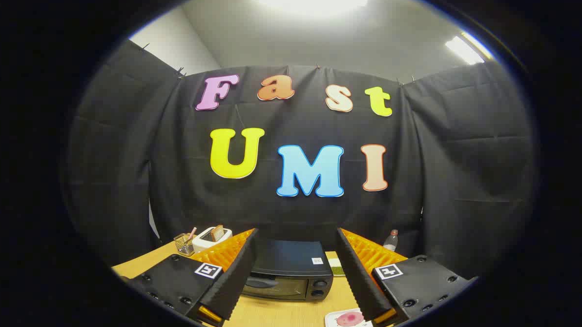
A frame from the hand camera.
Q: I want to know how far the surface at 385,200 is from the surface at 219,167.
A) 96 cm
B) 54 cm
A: A
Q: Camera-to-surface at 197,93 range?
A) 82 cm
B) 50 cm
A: A
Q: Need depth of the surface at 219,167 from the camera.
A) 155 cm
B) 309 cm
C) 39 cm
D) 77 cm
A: D
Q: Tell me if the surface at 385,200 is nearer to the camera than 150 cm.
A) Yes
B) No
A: A
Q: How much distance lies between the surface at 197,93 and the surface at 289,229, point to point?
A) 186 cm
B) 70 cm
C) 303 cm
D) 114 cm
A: D
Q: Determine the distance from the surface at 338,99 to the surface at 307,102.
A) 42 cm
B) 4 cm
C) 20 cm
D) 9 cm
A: C
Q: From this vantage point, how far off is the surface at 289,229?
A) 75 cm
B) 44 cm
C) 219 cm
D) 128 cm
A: A
